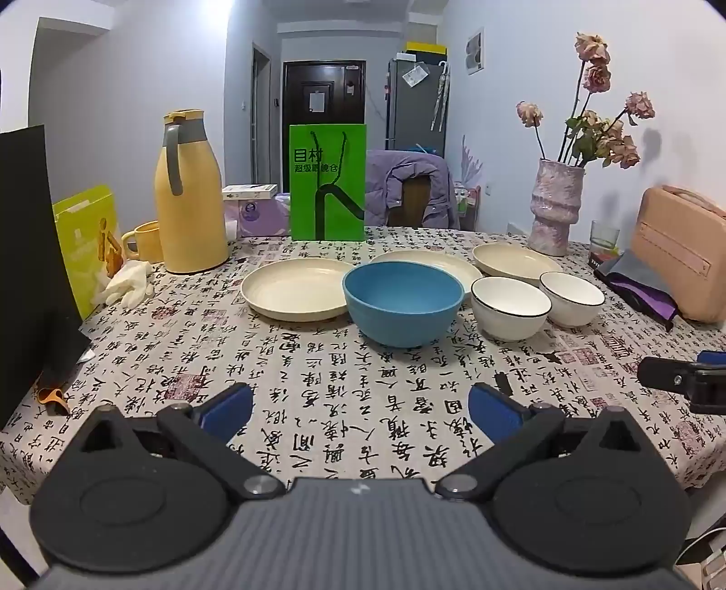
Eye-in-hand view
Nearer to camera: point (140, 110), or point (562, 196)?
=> point (562, 196)
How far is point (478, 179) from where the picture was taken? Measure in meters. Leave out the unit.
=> 2.25
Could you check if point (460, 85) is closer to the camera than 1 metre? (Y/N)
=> N
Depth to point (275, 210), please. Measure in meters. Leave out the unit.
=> 0.79
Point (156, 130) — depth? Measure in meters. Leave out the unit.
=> 2.44
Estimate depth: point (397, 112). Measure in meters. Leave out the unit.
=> 2.95
